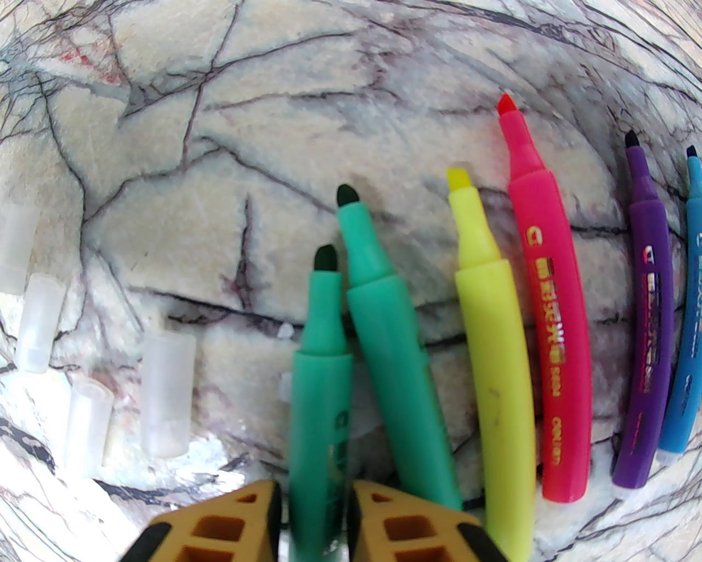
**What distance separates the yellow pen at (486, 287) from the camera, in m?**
0.080 metres

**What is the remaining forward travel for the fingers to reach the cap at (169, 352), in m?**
0.023 metres

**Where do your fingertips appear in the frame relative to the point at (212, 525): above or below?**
above

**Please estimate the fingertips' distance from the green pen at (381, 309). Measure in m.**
0.046 metres

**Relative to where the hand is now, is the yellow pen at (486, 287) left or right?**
right

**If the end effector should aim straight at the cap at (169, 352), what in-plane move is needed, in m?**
left: 0.045 metres, then up: 0.021 metres

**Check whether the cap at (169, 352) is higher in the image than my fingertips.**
yes

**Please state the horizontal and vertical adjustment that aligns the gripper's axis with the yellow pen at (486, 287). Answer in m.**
right: 0.038 metres, then up: 0.047 metres

